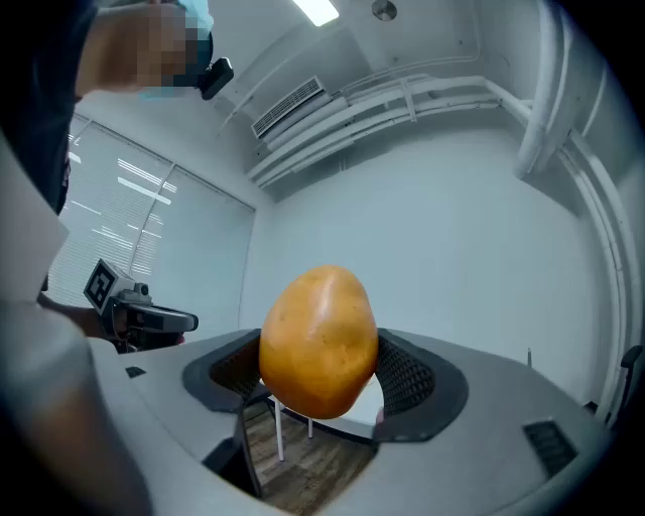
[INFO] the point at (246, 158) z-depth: 185.0 cm
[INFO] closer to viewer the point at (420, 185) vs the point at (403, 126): The point at (420, 185)
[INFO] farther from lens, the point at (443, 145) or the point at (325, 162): The point at (325, 162)
